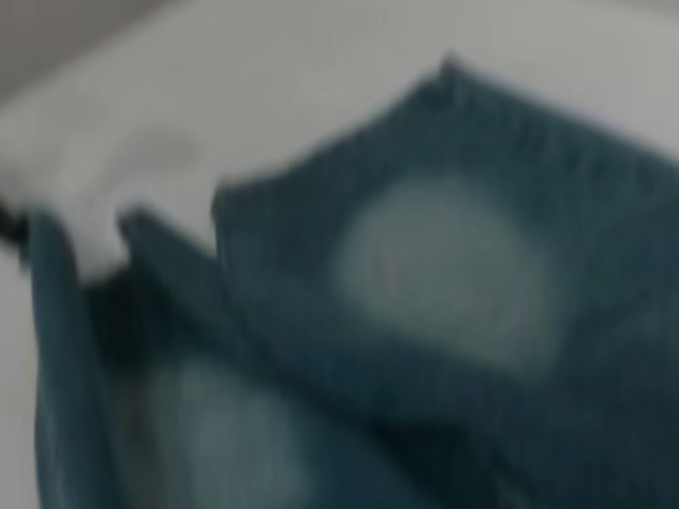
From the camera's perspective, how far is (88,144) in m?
0.77

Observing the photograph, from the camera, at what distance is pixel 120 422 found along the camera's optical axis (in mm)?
514

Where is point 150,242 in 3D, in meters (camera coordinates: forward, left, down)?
(0.625, 0.112, -0.007)

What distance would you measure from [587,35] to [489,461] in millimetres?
305

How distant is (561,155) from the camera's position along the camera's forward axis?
52.8 cm

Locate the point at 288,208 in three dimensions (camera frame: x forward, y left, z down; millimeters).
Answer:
(596, 29, -26)

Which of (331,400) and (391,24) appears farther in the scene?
(391,24)

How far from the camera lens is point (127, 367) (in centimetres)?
54.4

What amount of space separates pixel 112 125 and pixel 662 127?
0.42 m

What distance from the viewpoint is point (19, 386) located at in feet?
1.89

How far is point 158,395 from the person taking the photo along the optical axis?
1.695 feet

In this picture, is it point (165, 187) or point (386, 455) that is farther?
point (165, 187)

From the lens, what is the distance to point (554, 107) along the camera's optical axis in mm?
565

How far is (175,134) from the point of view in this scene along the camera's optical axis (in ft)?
2.37

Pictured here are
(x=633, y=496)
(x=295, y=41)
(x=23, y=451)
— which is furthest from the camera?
(x=295, y=41)

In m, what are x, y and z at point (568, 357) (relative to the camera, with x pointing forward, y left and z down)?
(0.427, -0.095, 0.043)

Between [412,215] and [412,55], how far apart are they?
17.2 centimetres

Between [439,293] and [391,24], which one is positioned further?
[391,24]

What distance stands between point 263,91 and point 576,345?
14.18 inches

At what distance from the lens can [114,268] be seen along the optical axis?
0.62 metres

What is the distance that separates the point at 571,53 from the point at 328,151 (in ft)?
0.51

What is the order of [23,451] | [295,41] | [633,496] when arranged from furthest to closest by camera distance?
[295,41]
[23,451]
[633,496]

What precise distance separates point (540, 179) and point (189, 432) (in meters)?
0.21
